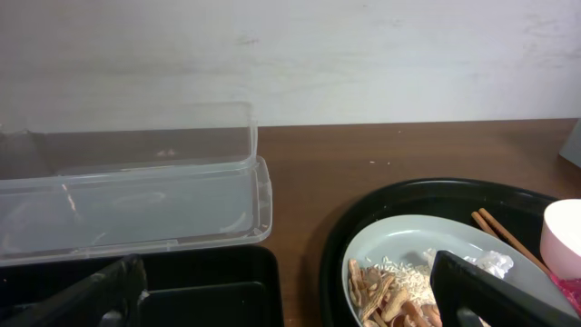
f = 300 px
Q1. Which side edge of the image, right or left, would the tray located at <447, 198> reach first if pushed sideways along the shortest route out?
A1. right

Q2. If each half of the frame held a separate inventory, which half's inventory, left or right, would be missing the pale round plate located at <400, 236>?
A2. left

